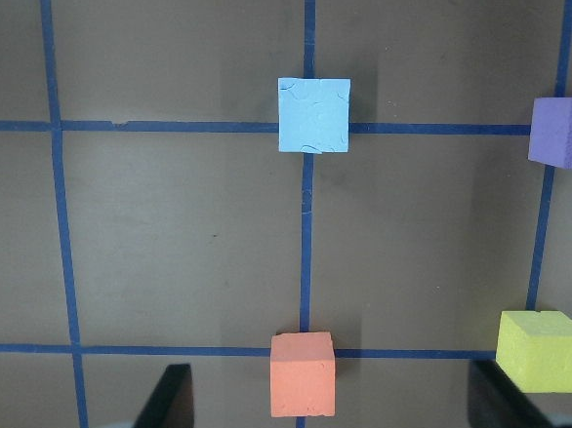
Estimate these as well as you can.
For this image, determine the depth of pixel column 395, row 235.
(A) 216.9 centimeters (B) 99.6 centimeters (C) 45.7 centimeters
(C)
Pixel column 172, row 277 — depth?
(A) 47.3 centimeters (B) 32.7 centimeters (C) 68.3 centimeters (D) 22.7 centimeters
(A)
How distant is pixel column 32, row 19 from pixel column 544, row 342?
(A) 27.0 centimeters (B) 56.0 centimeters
(B)
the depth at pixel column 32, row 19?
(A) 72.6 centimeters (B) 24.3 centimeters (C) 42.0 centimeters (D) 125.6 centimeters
(C)
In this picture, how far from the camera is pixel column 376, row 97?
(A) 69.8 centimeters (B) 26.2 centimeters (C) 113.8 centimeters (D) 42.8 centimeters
(D)
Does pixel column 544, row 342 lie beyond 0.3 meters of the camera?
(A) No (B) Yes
(B)
